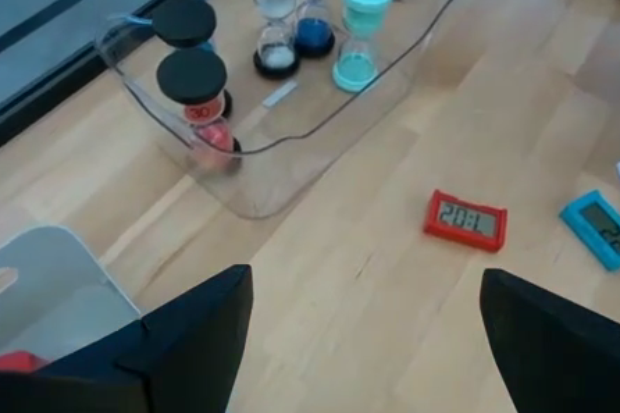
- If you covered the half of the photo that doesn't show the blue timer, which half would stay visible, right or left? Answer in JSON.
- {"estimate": "right"}
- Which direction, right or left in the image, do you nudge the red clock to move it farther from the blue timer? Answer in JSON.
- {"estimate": "left"}
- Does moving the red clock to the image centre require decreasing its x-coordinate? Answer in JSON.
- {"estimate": "yes"}
